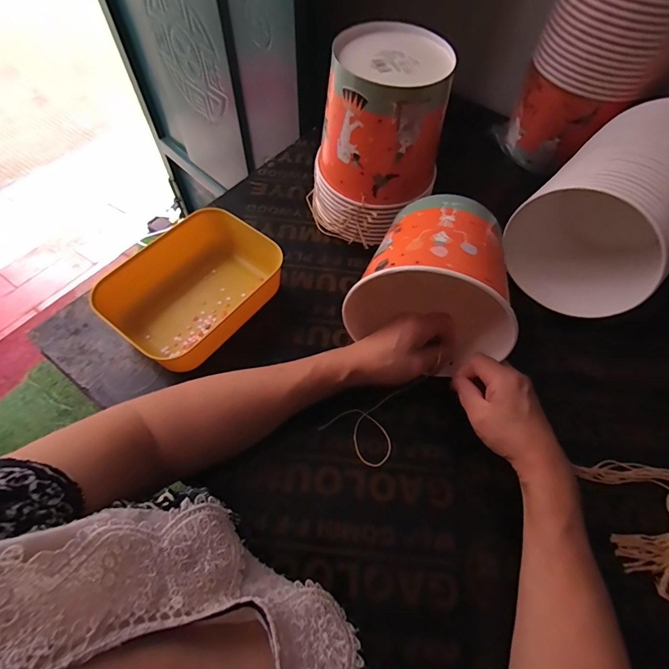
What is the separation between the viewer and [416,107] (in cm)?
38.7

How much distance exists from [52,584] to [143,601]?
0.160 feet

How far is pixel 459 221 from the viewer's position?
0.362 meters

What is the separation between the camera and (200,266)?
481mm

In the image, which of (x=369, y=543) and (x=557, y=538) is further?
(x=369, y=543)

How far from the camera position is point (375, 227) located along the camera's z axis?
49.2 cm

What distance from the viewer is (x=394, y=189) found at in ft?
1.514

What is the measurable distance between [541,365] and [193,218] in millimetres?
472

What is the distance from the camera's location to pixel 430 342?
38.7cm

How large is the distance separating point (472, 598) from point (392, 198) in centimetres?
43.3

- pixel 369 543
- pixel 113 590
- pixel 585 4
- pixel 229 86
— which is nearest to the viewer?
pixel 113 590

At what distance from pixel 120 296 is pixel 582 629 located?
1.687 feet

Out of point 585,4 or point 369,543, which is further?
point 585,4

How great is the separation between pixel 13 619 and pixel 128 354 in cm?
30.0

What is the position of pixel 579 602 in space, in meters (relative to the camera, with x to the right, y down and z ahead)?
(0.177, 0.194, 0.265)

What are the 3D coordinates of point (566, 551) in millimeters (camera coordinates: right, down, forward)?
(178, 167, 282)

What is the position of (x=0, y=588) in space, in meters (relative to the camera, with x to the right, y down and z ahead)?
(-0.146, 0.111, 0.162)

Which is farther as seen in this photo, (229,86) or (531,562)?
(229,86)

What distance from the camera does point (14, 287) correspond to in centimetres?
171.5

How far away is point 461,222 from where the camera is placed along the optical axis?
0.363 meters

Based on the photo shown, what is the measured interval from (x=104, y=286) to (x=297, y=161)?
366mm

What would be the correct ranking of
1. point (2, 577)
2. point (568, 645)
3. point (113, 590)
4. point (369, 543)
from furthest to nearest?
point (369, 543), point (568, 645), point (113, 590), point (2, 577)

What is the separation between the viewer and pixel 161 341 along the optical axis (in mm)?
439
